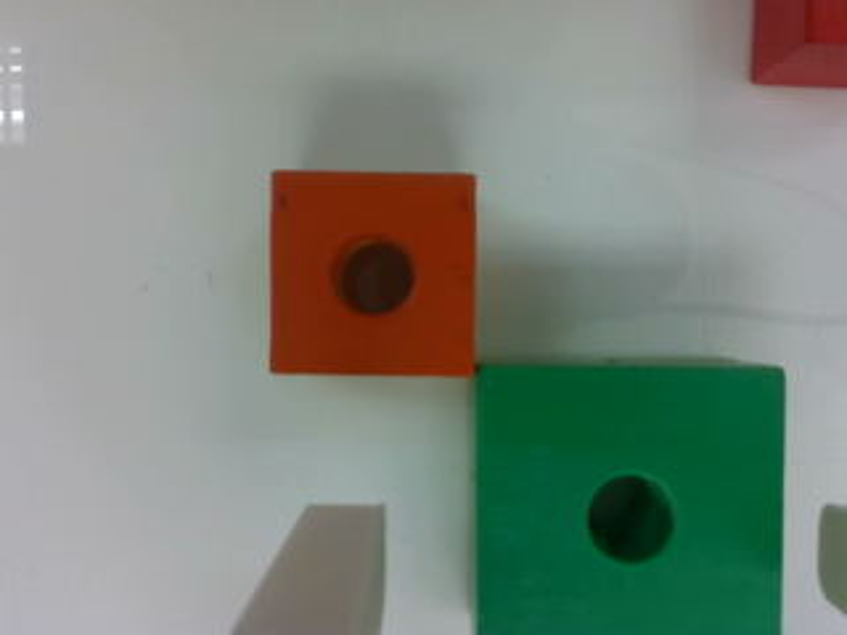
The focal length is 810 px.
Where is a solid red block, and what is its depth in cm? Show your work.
Pixel: (374, 250)
Edge pixels: (273, 273), (475, 273)
Apparent size = 475 - 273 = 202 px
Actual size ≈ 3.7 cm
Depth = focal length × actual size / apparent size = 810 × 3.7 / 202 = 14.8 cm
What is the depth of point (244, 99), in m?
0.183
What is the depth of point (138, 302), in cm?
18.3
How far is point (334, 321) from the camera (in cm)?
15.1
